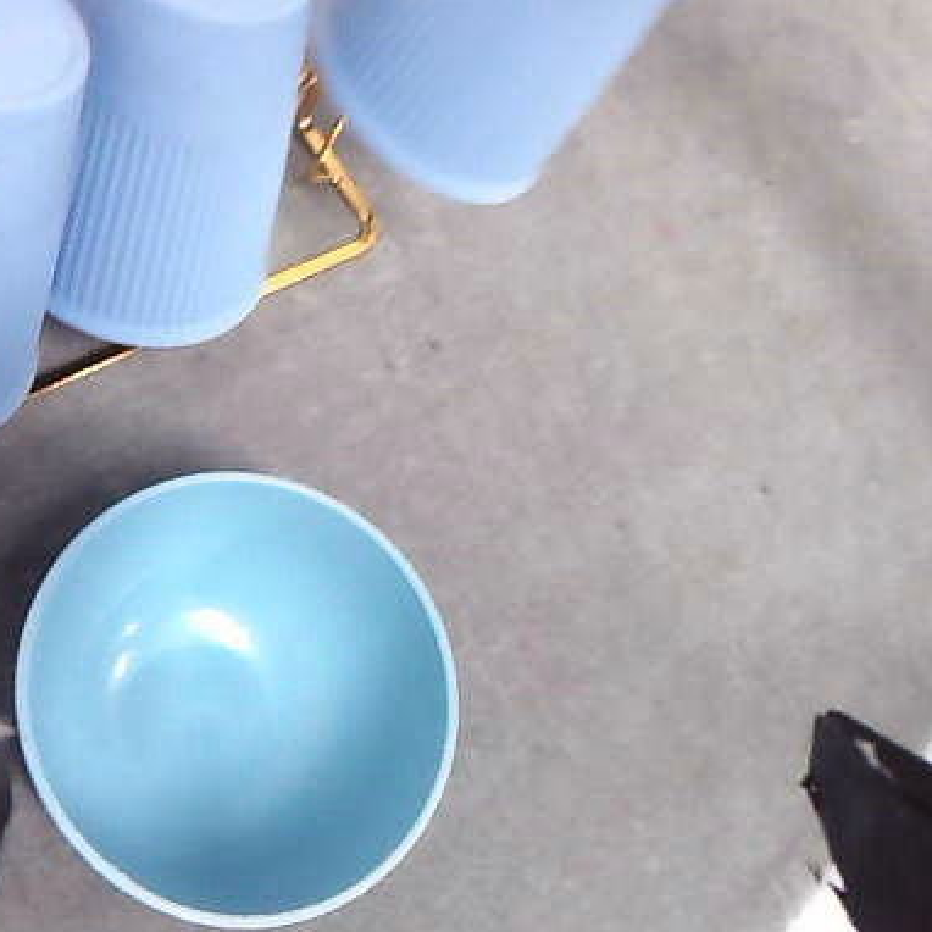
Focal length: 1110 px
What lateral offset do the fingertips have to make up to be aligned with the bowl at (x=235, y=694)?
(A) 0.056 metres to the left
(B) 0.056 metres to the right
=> A
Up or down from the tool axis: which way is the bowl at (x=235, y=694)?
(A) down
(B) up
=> A
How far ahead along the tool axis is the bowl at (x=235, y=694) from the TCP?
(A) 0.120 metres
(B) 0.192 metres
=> B
